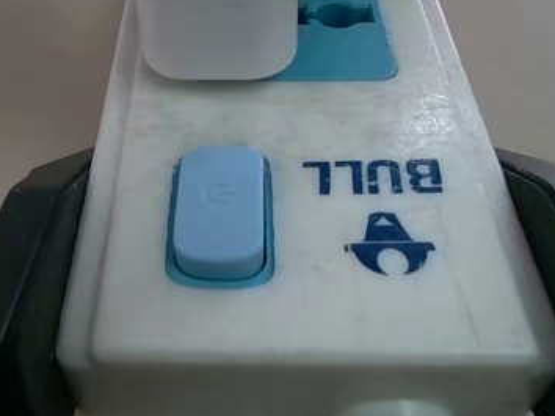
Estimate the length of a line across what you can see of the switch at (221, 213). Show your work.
Physical size ~ 1.1 cm
Endpoints: (173, 213), (267, 213)
Size in the image = 267 - 173 = 94 px
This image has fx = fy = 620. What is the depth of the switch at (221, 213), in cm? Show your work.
Depth = focal length * physical size / size in the image = 620 * 1.1 / 94 = 7.3 cm
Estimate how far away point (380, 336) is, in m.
0.068
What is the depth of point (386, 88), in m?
0.094
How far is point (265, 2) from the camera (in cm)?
8.5
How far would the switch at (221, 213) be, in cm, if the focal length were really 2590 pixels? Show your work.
Depth = focal length * physical size / size in the image = 2590 * 1.1 / 94 = 30.3 cm
